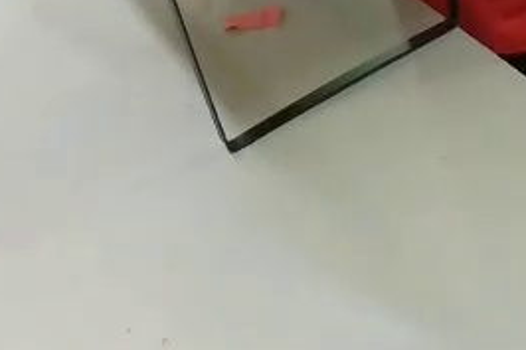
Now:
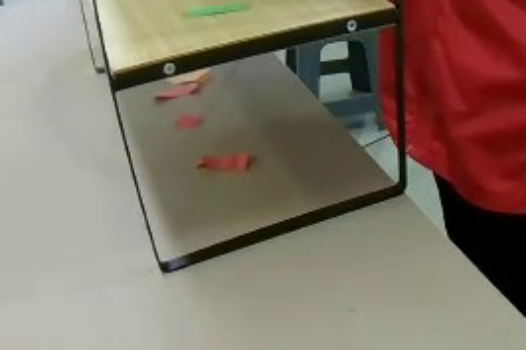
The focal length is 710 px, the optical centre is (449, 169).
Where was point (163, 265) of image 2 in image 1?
[230, 145]
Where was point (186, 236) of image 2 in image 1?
[244, 108]
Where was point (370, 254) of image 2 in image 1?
[445, 96]
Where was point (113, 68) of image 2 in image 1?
out of view
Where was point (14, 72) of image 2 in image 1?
out of view
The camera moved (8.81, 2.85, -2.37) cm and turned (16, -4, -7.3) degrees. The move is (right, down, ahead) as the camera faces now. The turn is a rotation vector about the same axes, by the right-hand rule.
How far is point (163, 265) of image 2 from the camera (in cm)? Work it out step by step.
Match in image 1: (230, 145)
Lens distortion: too large to triangulate
Depth: about 49.7 cm
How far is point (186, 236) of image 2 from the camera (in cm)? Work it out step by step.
Match in image 1: (244, 108)
Lens distortion: too large to triangulate
Depth: about 53.2 cm
